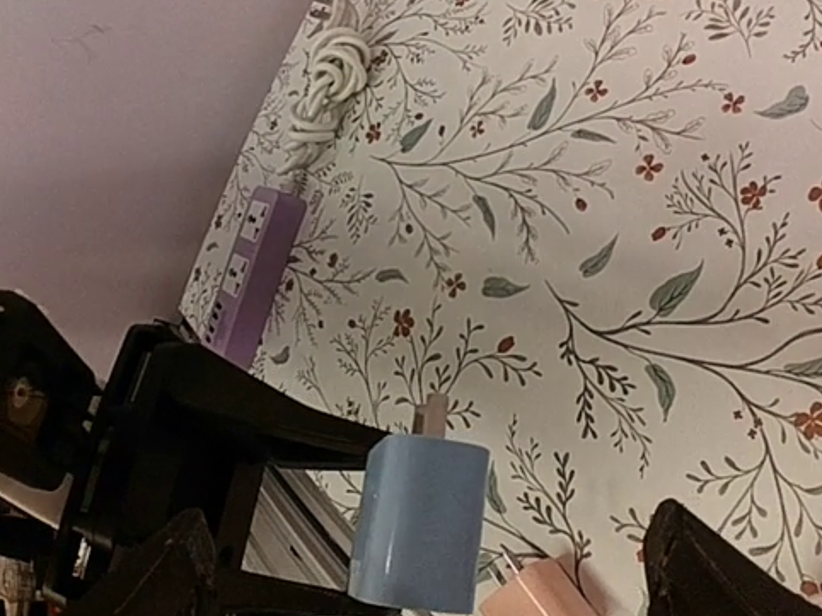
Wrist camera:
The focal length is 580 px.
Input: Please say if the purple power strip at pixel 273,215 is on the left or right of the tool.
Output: Left.
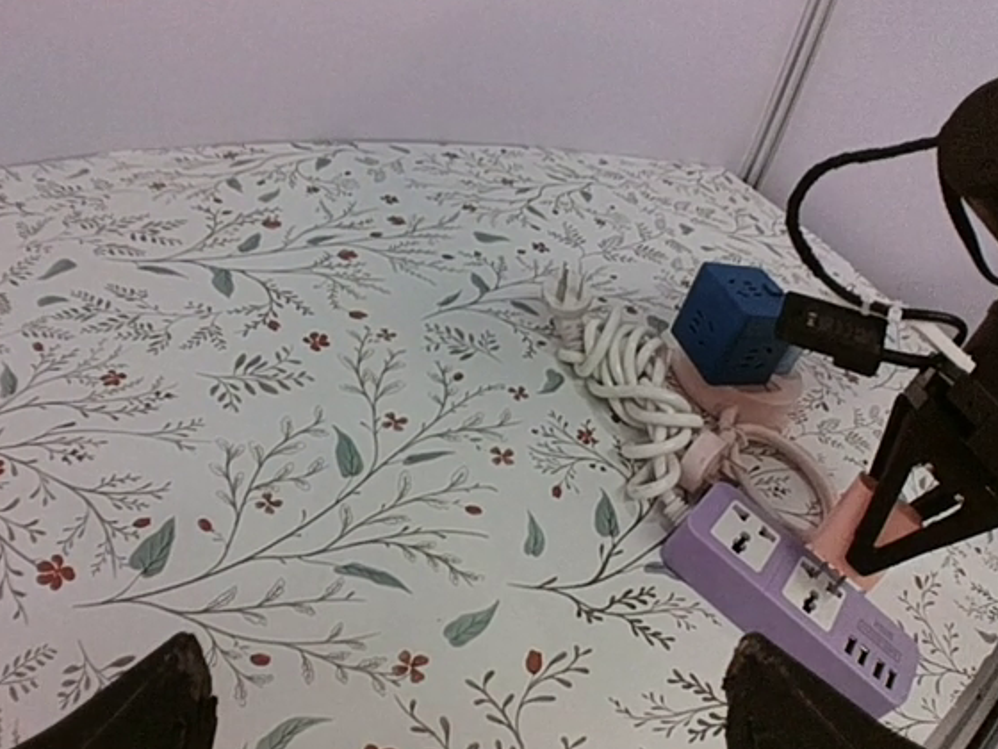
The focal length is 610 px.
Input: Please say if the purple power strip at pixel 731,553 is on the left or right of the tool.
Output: Right.
